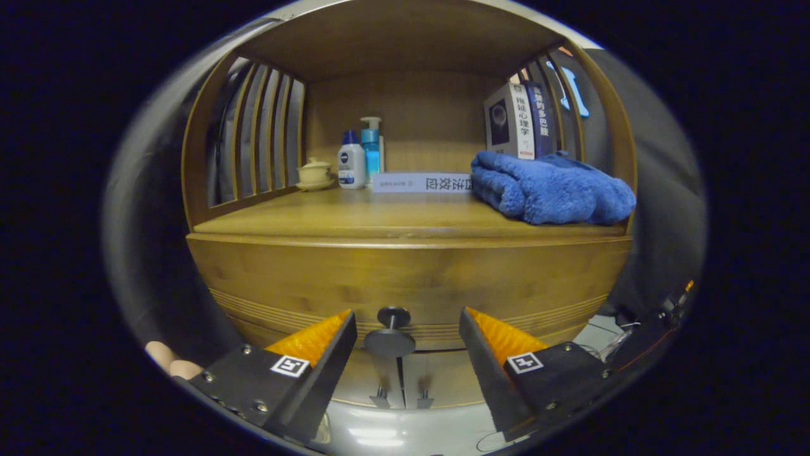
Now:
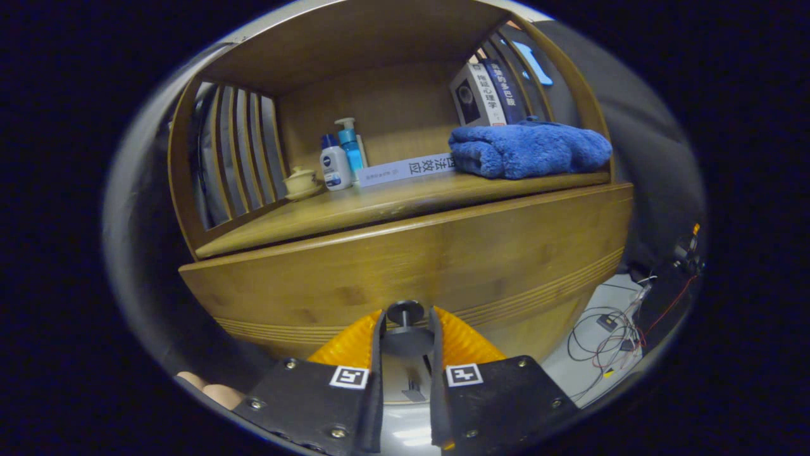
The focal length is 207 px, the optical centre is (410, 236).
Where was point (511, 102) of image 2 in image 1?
[544, 132]
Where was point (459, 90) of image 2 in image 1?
[493, 108]
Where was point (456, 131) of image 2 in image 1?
[482, 154]
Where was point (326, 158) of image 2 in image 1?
[344, 155]
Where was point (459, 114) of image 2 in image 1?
[487, 133]
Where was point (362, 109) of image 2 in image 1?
[391, 110]
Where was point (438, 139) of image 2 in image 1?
[460, 155]
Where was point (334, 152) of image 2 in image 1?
[353, 150]
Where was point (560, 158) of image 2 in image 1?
[583, 209]
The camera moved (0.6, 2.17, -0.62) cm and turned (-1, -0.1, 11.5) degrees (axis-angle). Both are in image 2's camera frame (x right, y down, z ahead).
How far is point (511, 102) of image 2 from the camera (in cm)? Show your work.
Same point in image 1: (544, 132)
Lens distortion: too large to triangulate
Depth by eye ≈ 26.0 cm
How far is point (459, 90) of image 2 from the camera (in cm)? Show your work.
Same point in image 1: (493, 108)
Lens distortion: too large to triangulate
Depth by eye ≈ 34.3 cm
